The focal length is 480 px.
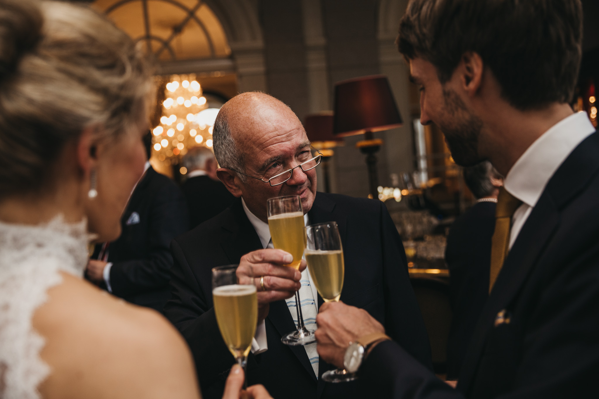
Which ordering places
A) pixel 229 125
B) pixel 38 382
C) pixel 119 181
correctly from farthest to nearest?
pixel 229 125, pixel 119 181, pixel 38 382

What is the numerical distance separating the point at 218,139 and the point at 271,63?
5931 mm

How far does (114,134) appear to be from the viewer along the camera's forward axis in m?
0.83

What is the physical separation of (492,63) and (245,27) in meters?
7.00

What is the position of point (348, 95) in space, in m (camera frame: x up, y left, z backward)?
(0.77, -0.36, -3.56)

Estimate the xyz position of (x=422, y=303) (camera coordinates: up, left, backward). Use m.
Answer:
(-0.56, -0.66, -2.57)

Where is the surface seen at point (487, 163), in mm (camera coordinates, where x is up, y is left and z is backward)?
(210, -1099, -2791)

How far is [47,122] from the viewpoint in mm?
727

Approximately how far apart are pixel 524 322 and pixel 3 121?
960 mm

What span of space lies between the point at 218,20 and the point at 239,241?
6.66 metres

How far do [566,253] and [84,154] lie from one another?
0.86 m

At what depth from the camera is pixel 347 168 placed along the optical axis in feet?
24.9

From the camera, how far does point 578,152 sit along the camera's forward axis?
94cm

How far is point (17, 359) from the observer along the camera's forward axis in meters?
0.71

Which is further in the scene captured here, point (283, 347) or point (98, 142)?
point (283, 347)

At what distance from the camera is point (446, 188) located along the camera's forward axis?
28.1 feet

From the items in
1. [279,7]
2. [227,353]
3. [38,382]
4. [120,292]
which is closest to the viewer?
[38,382]

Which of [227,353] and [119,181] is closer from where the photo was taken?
[119,181]

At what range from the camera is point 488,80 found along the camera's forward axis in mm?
1059

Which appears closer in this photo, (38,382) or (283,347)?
(38,382)

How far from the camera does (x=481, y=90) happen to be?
108cm

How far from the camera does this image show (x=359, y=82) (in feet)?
11.6

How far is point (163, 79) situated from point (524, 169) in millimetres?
7287
